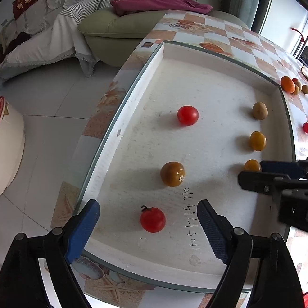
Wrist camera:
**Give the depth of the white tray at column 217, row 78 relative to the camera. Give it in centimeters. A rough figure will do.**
19

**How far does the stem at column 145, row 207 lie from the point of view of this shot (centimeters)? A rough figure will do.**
12

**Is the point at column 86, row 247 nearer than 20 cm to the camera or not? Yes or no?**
yes

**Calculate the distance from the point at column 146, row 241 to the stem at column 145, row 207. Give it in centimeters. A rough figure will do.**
3

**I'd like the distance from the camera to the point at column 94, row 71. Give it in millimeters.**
1003

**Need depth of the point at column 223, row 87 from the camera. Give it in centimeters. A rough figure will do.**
18

